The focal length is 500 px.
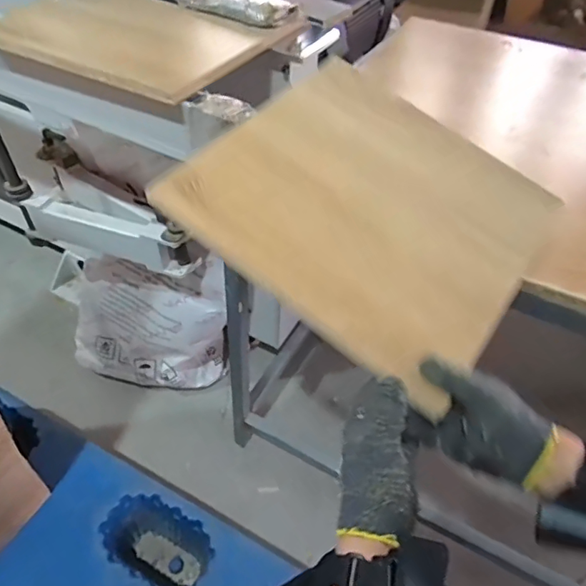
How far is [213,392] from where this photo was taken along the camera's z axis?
4.456ft

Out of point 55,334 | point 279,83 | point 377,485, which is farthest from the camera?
point 55,334

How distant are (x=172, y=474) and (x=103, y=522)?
25.1cm

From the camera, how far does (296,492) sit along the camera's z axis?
3.746ft

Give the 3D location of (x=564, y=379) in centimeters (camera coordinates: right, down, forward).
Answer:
(74.6, 23.8, 136.5)

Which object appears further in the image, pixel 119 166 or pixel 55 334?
pixel 55 334

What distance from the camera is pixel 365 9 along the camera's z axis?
4.087ft

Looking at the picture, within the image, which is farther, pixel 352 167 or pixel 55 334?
pixel 55 334

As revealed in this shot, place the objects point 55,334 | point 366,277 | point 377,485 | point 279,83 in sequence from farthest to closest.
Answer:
1. point 55,334
2. point 279,83
3. point 366,277
4. point 377,485

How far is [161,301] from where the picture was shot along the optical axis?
119.4cm

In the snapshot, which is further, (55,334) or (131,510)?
(55,334)

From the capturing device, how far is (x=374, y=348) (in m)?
0.47

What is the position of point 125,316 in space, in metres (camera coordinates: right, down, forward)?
(-0.419, 0.058, 1.244)

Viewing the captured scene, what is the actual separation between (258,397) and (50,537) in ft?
1.79

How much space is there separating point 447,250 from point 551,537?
11.60 inches

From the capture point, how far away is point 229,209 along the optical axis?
0.54 meters

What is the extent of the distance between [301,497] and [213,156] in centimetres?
84.2

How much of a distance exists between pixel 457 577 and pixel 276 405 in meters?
0.57

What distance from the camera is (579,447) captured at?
0.44 meters

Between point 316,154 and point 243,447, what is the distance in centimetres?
86.1

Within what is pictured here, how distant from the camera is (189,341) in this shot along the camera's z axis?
1.22 meters

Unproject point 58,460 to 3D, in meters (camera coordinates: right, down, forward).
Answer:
(-0.512, 0.366, 1.085)

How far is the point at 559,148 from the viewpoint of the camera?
112.0 cm
